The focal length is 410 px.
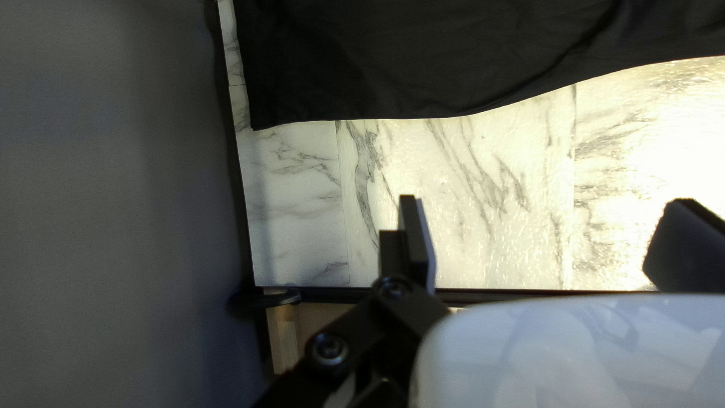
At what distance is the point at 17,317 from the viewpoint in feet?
1.132

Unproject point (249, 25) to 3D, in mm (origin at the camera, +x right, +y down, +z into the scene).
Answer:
(-160, -263, 567)

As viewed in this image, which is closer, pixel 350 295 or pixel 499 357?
pixel 499 357

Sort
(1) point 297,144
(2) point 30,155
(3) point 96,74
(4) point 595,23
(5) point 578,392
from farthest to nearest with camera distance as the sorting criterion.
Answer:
1. (1) point 297,144
2. (4) point 595,23
3. (3) point 96,74
4. (2) point 30,155
5. (5) point 578,392

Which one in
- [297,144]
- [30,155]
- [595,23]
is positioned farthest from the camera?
[297,144]

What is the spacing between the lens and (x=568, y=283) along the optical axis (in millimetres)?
543

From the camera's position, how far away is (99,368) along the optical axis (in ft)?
1.378

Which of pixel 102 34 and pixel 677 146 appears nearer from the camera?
pixel 102 34

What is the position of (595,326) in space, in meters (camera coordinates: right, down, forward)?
(0.041, 0.020, 0.072)

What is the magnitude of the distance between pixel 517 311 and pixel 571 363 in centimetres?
1.3

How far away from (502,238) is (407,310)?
19.21 inches

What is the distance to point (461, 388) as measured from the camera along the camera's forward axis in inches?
2.52

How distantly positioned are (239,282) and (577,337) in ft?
2.093

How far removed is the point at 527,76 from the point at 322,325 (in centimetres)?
46.1

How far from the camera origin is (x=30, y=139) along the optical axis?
35.6cm

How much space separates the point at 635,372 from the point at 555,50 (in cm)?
51.2

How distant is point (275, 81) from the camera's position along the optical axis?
1.883ft

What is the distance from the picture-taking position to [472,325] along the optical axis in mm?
73

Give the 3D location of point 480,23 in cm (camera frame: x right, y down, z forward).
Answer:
(14.3, -23.4, 50.2)

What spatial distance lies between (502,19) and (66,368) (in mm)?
601

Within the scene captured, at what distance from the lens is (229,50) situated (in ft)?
1.903

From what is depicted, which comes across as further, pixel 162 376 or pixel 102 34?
pixel 162 376

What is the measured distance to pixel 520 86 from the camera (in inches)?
19.79
